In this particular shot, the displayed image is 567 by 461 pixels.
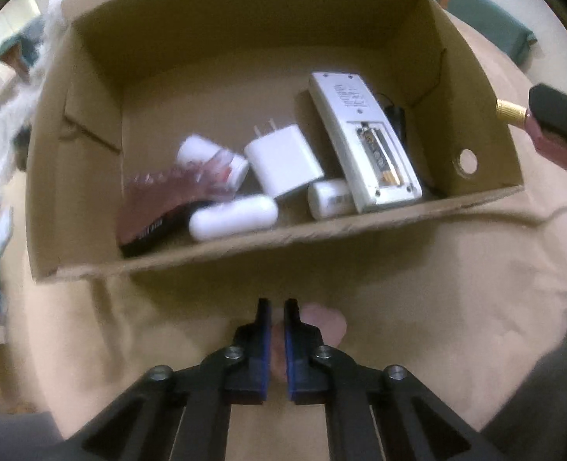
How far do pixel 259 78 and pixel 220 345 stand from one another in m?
0.226

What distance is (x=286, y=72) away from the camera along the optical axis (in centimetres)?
19.4

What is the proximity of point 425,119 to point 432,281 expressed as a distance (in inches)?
6.12

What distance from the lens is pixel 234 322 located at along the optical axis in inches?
6.02

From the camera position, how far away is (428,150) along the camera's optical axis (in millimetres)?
199

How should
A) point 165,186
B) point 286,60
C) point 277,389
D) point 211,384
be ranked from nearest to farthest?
point 211,384 → point 277,389 → point 165,186 → point 286,60

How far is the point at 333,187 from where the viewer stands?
158 millimetres

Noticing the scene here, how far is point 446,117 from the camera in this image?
164mm

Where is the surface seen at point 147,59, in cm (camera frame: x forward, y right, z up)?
(15.6, -12.5, 16.3)

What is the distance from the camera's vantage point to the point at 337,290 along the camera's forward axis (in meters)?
0.162

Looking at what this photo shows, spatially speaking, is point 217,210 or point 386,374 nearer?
point 386,374

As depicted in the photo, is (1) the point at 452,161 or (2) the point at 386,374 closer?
(2) the point at 386,374

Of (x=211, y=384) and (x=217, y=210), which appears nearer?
(x=211, y=384)

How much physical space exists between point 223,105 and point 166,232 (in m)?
0.119

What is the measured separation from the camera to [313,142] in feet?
0.623

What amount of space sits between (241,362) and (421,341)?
14.9 centimetres

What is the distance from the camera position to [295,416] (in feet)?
0.427

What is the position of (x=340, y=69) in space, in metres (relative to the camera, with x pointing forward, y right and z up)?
(0.199, 0.059, 0.164)

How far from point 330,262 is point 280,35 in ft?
0.705

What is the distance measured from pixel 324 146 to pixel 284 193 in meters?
0.062

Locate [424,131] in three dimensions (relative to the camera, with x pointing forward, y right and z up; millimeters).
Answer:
(197, 142, 101)

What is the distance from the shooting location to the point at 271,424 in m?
0.127

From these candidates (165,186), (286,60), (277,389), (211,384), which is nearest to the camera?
(211,384)
